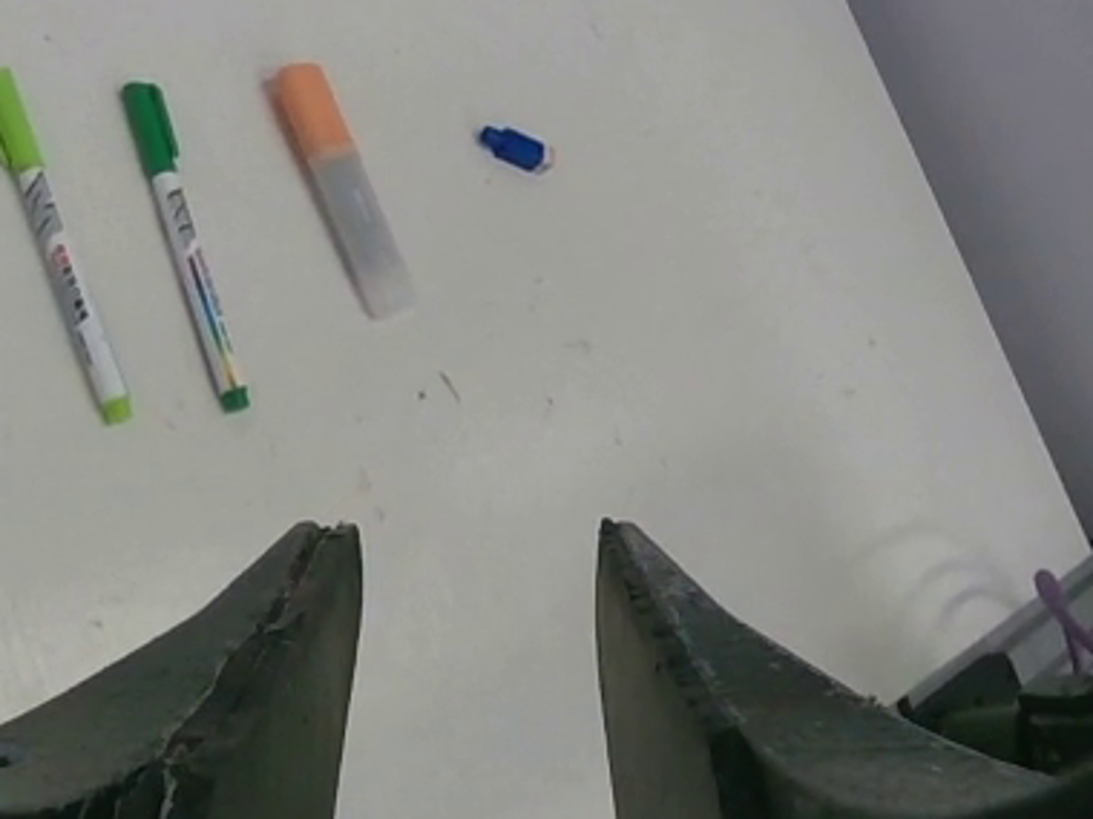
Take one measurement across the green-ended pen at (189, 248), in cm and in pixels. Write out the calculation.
Actual span ≈ 14.0 cm
Edge pixels: (137, 81), (240, 410)
Apparent span = √((240 − 137)² + (410 − 81)²) = 345 px
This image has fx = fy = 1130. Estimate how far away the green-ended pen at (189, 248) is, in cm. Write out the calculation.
Distance = focal length × actual span / apparent span = 1130 × 14.0 / 345 = 45.9 cm
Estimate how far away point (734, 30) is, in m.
0.733
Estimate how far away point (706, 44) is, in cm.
70.9
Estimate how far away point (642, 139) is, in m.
0.642
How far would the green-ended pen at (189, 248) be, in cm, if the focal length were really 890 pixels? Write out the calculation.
Distance = focal length × actual span / apparent span = 890 × 14.0 / 345 = 36.1 cm
